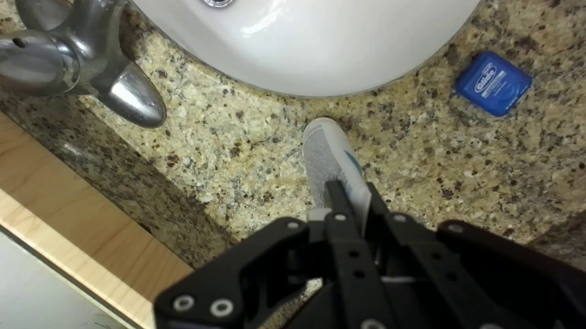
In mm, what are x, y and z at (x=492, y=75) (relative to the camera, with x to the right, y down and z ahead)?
(167, -76, 282)

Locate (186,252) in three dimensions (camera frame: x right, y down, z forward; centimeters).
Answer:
(-10.0, 8.1, 31.5)

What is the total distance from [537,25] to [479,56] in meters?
0.052

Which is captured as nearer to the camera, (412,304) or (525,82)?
(412,304)

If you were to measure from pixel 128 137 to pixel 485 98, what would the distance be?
0.344 m

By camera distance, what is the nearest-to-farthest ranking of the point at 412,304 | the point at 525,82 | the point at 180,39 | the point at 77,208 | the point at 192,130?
the point at 412,304
the point at 77,208
the point at 525,82
the point at 180,39
the point at 192,130

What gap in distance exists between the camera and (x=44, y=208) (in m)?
0.237

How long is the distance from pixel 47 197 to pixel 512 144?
0.398 metres

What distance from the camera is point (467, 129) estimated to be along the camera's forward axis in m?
0.319

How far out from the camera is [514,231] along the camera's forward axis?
1.178ft

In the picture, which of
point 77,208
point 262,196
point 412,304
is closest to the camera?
point 412,304

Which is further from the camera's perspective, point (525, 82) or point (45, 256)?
point (525, 82)

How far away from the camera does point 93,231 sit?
0.254 meters

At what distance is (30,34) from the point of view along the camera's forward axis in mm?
231

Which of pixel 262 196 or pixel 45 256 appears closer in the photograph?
pixel 45 256

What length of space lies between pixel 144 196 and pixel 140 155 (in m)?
0.056

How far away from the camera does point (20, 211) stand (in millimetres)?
224

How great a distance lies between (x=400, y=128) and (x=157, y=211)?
0.247m

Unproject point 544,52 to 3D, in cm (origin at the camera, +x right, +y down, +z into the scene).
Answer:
(21.5, -9.8, 28.8)

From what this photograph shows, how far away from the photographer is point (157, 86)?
0.327 metres

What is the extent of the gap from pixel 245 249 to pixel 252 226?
0.923 ft

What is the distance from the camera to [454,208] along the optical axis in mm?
353

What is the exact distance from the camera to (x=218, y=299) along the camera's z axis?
0.085 meters
